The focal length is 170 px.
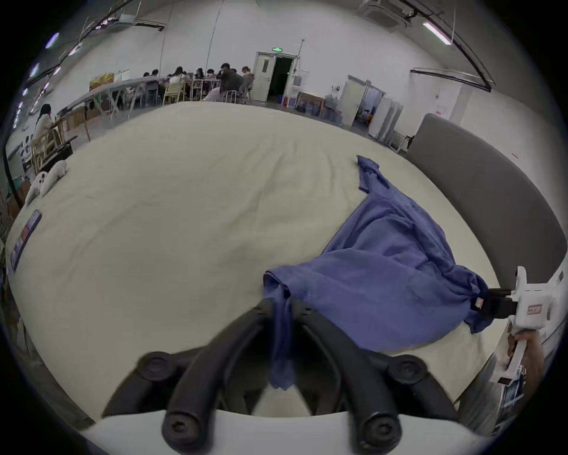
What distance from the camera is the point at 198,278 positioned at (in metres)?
0.150

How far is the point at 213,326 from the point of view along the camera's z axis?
0.123m

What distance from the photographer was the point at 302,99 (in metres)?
4.967

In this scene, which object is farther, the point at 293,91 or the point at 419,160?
the point at 293,91

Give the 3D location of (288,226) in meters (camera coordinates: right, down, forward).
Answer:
(0.007, -0.003, 0.230)

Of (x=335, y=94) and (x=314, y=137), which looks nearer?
(x=314, y=137)

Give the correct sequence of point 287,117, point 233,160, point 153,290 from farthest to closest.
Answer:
1. point 287,117
2. point 233,160
3. point 153,290

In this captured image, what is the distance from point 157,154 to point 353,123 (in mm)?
8481

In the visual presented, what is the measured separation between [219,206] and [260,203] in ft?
0.197

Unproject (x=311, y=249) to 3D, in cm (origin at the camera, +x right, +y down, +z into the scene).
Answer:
(3.5, 2.7, 21.2)

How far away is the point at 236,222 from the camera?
0.213 meters

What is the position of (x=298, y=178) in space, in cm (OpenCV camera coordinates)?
(3.0, -10.2, 33.3)

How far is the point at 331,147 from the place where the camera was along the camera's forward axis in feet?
1.886

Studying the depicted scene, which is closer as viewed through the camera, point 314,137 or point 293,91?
point 314,137

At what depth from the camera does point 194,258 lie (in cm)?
16.2

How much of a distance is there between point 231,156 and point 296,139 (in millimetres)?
295

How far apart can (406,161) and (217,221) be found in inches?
55.70

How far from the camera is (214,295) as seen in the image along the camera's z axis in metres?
0.143

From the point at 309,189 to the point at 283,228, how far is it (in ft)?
0.403

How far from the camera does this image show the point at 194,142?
0.367 m

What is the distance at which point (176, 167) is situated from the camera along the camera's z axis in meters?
0.272

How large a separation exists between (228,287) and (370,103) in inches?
340.70

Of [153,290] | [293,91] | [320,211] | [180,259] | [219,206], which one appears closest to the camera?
[153,290]
